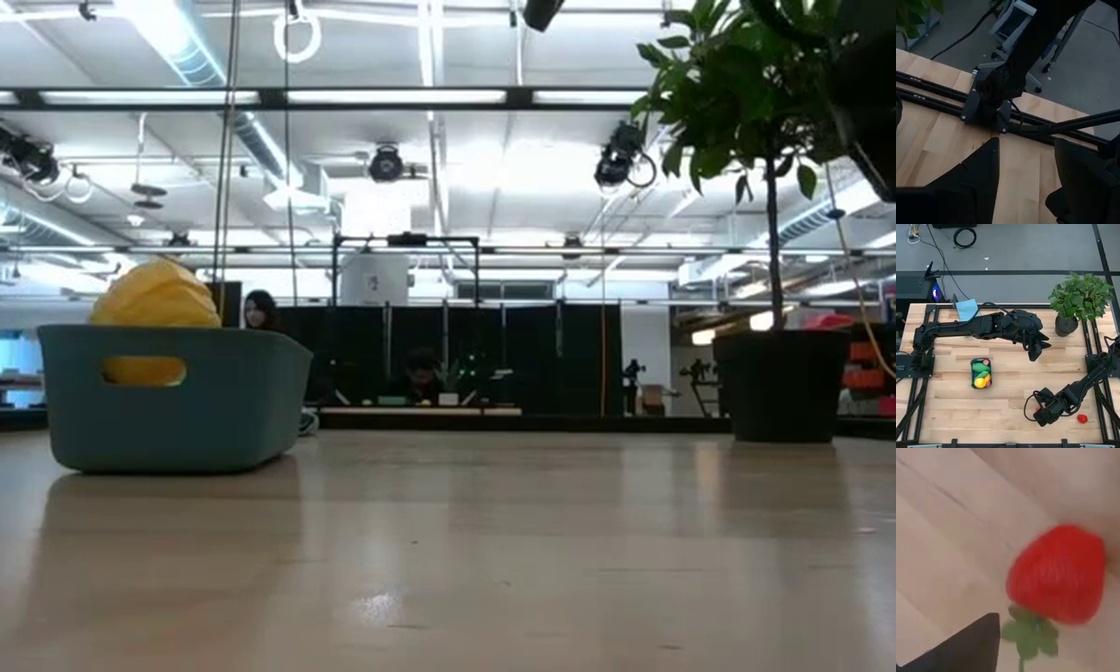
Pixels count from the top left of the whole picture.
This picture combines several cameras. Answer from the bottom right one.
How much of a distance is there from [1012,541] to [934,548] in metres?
0.049

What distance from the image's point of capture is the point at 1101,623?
0.135 metres

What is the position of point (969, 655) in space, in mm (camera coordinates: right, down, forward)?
(-10, 24, 73)

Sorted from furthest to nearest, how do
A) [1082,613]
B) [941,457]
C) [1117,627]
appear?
[941,457] → [1117,627] → [1082,613]

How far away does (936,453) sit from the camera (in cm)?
15.3

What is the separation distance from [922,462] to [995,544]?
0.058 metres

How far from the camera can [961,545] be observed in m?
0.160

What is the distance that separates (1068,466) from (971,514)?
0.055 m

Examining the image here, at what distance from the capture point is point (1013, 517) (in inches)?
5.62

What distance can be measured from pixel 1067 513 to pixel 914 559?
0.097 m

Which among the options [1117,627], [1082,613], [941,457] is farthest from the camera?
[941,457]

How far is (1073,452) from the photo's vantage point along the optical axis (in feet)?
0.404

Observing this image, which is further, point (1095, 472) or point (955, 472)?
point (955, 472)

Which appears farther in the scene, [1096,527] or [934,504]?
[934,504]

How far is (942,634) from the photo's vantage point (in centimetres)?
18.3

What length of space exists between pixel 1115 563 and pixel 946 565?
0.093m

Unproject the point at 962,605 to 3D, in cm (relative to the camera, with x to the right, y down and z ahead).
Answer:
(-2.6, 2.6, 17.0)

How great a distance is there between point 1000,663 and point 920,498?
0.342ft

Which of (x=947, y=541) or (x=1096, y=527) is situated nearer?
(x=1096, y=527)

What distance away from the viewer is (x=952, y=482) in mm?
153

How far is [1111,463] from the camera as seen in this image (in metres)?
0.117

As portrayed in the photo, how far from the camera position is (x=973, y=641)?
8.0cm

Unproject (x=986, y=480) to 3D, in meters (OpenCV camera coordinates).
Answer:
(-0.010, -0.039, 0.144)
